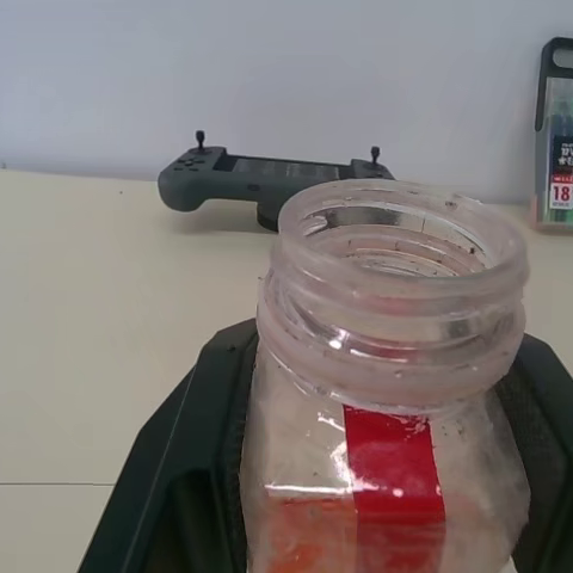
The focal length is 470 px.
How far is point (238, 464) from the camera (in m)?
0.064
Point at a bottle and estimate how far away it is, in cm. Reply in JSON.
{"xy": [382, 466], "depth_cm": 6.4}
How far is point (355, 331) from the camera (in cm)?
6.4
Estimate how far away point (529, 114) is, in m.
0.535
